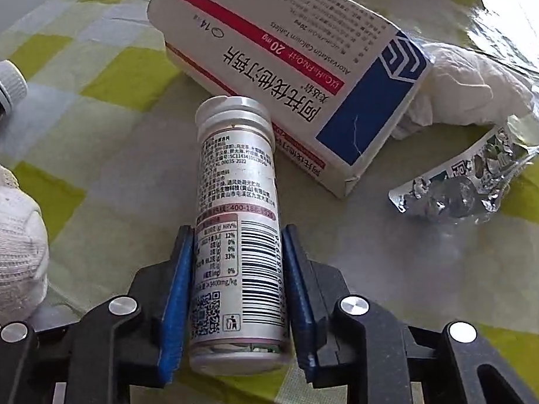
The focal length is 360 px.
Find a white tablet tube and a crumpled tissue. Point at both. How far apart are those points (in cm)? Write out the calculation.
White tablet tube: pixel (236, 218), depth ≈ 10.3 cm
Crumpled tissue: pixel (462, 95), depth ≈ 14.6 cm
Gap in the image plane ≈ 11.7 cm
Depth gap = 14.6 − 10.3 = 4.3 cm
Total distance = √(gap in the image plane² + depth gap²) = √(11.7² + 4.3²) = 12.5 cm
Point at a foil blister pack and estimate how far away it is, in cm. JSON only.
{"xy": [457, 188], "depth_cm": 13.3}
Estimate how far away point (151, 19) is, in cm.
19.6
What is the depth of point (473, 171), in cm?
13.8
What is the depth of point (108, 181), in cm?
16.5
